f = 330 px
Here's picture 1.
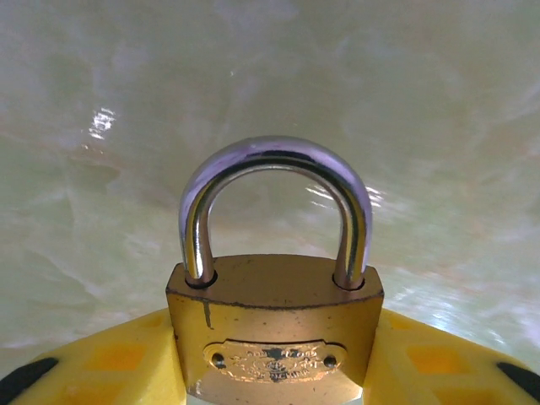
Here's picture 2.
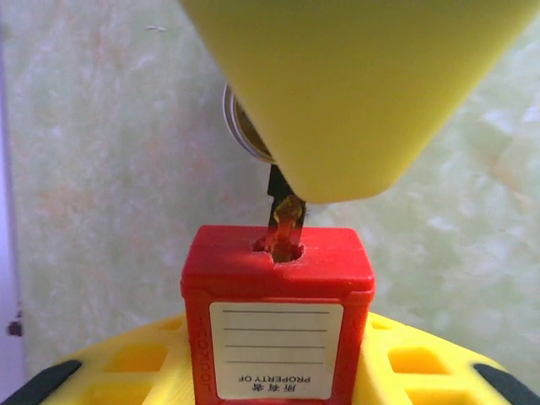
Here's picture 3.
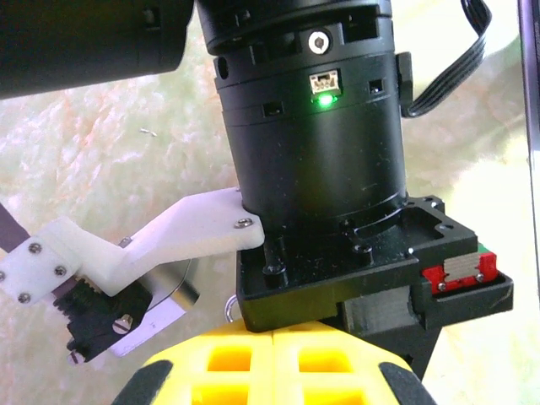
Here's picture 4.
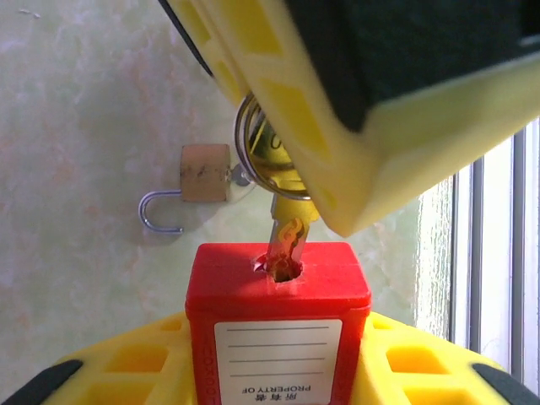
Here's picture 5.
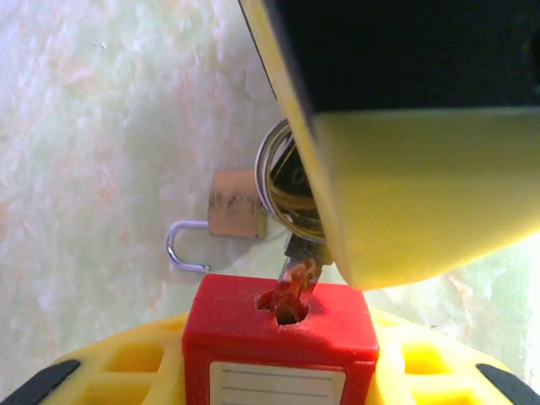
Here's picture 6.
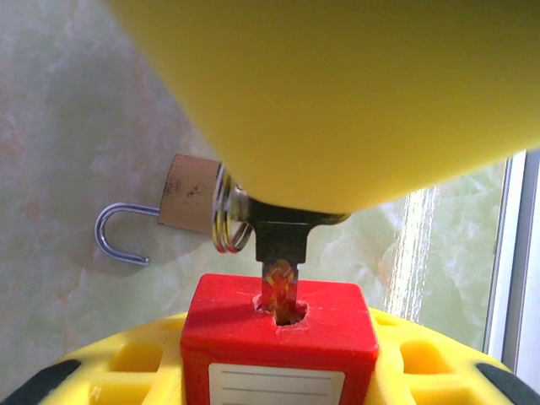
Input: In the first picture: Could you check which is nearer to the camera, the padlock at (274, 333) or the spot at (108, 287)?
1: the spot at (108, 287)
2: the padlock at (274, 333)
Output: 2
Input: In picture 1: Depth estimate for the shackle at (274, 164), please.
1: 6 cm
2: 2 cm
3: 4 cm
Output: 1
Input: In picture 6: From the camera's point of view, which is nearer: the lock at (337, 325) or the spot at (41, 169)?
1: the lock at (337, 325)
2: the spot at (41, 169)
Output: 1
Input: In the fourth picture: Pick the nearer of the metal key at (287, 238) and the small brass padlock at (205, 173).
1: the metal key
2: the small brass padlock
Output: 1
